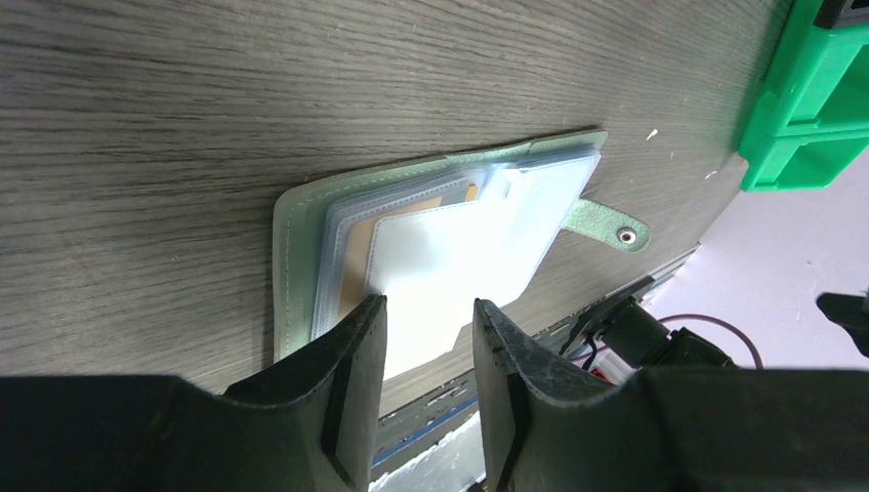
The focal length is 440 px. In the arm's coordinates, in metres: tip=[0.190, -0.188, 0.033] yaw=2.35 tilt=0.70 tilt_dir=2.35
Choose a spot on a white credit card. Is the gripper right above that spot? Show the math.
White credit card: pixel (441, 267)
Going straight down, the gripper lands at: (401, 276)
Error right in the image ≈ 0.018 m
Error up in the image ≈ -0.010 m (measured parallel to the ground, though from here the point appears above the landing spot)
Image right, in the arm's axes = (cos(yaw), sin(yaw)) = (cos(2.35), sin(2.35)) = (-0.703, 0.711)
Image up, in the arm's axes = (-sin(yaw), cos(yaw)) = (-0.711, -0.703)
Move = error right * image right + error up * image up = 0.018 * (-0.703, 0.711) + (-0.010) * (-0.711, -0.703) = (-0.006, 0.020) m
New position = tip + move = (0.190, -0.188) + (-0.006, 0.020) = (0.184, -0.168) m
Distance to move = sqrt((-0.006)^2 + 0.020^2) = 0.021 m
Lined up (within 0.02 m)? 0.021 >= 0.02, so no
